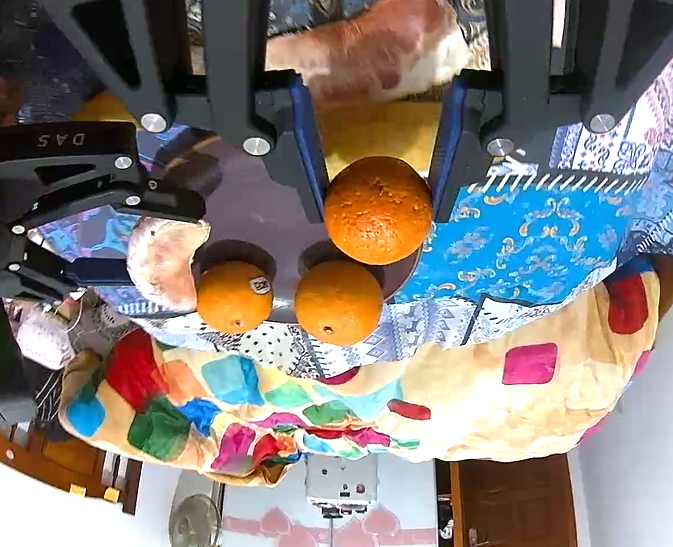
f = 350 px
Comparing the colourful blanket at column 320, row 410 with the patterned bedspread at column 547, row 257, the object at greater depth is the colourful blanket.
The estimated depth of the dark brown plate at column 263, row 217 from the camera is 240 mm.
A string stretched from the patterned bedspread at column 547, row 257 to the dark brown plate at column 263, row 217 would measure 225 mm.
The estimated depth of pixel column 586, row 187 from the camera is 197 mm.
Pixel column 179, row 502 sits 1517 mm from the camera.
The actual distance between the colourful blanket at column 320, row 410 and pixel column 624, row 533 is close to 2054 mm.
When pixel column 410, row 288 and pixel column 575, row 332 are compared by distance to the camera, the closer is pixel column 410, row 288.
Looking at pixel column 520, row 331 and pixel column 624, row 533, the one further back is pixel column 624, row 533.
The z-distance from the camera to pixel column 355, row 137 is 145 mm.
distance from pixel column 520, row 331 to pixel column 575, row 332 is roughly 117 mm
